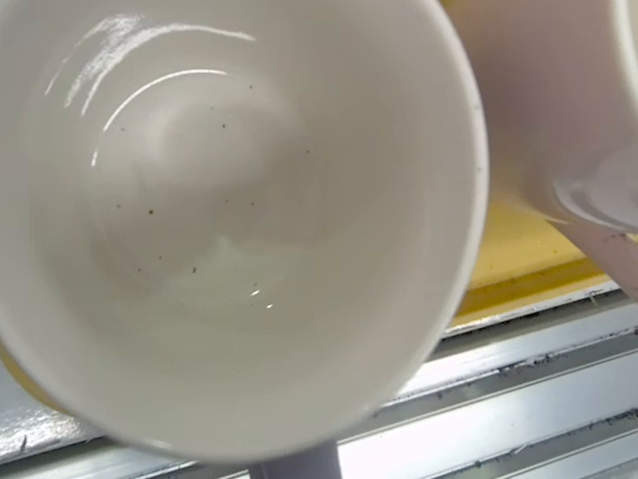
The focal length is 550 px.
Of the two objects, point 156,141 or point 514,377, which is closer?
point 156,141

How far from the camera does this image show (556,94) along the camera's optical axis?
0.10 metres

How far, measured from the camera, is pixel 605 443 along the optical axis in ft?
0.73

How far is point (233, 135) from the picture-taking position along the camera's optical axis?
15.6cm

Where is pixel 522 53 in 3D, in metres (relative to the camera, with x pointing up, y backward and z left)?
(0.035, -0.110, -0.041)

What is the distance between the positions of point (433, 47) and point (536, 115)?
0.094 ft

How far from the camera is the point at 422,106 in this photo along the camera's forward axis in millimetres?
106

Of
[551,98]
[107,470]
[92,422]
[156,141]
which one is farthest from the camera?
[107,470]

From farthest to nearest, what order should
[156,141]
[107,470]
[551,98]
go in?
1. [107,470]
2. [156,141]
3. [551,98]

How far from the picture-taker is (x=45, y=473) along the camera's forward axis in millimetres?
166

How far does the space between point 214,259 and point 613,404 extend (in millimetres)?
170

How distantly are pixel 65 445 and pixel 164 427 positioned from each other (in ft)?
0.33

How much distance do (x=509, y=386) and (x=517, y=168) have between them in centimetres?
11.0

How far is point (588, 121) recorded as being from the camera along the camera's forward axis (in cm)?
9.8

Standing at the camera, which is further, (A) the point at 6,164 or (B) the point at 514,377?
(B) the point at 514,377

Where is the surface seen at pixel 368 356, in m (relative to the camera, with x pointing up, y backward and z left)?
(-0.020, -0.104, -0.009)

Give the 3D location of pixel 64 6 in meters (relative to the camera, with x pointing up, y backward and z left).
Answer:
(0.037, -0.090, 0.043)

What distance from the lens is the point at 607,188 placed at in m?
0.11

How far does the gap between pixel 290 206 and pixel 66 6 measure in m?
0.08

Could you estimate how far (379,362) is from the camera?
101 millimetres

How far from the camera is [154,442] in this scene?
0.277ft

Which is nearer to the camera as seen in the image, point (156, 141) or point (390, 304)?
point (390, 304)
